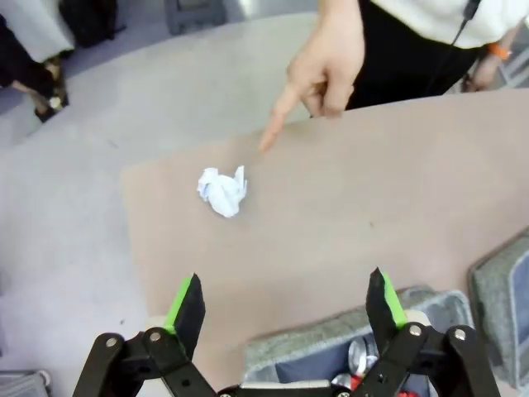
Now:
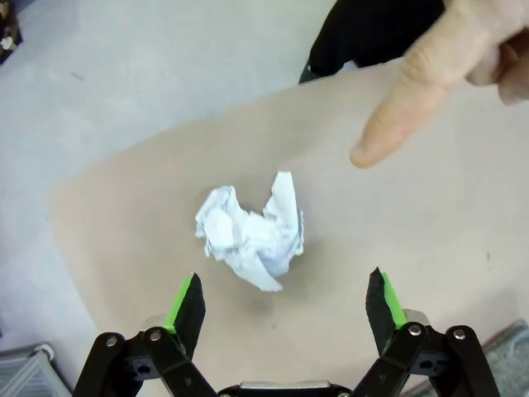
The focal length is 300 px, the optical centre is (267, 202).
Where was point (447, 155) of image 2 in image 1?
[330, 163]
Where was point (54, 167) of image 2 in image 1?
[83, 215]
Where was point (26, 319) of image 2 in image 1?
[28, 344]
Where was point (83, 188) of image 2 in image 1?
[145, 168]
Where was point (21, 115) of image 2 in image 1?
[58, 166]
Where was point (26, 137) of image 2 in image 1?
[60, 186]
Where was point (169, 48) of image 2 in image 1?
[190, 132]
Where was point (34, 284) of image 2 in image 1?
[44, 313]
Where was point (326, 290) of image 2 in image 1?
[259, 227]
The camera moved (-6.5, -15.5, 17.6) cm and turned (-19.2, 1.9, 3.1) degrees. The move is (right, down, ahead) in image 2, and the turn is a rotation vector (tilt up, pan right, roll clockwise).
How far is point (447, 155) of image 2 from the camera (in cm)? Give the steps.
In image 1: (330, 163)
Lens distortion: too large to triangulate
Depth ≈ 19.2 cm
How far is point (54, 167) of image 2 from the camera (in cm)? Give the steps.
In image 1: (83, 215)
Lens distortion: too large to triangulate
Depth ≈ 100.1 cm
